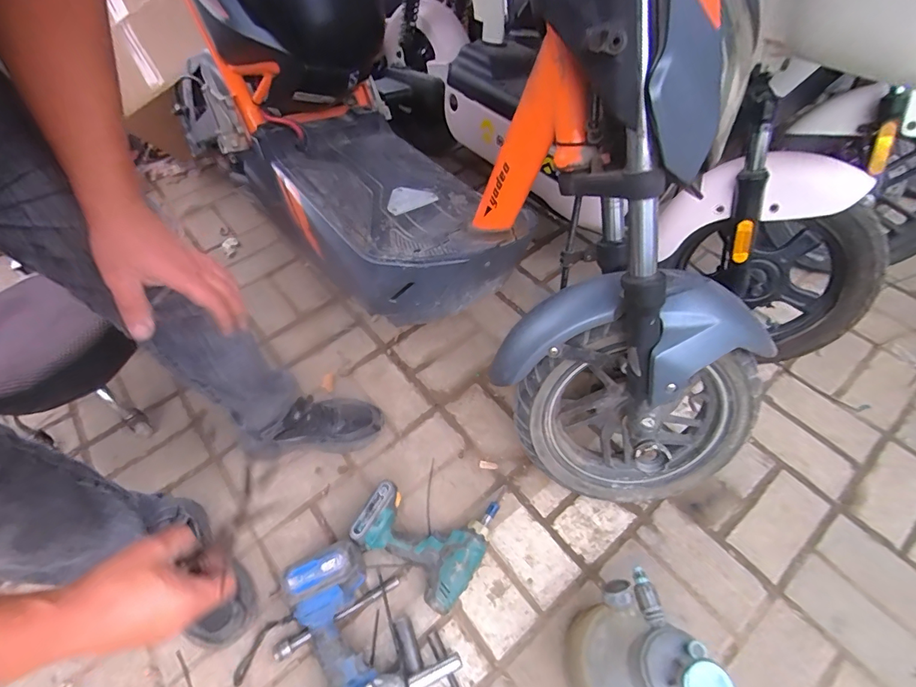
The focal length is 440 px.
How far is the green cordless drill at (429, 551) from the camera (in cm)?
74.4
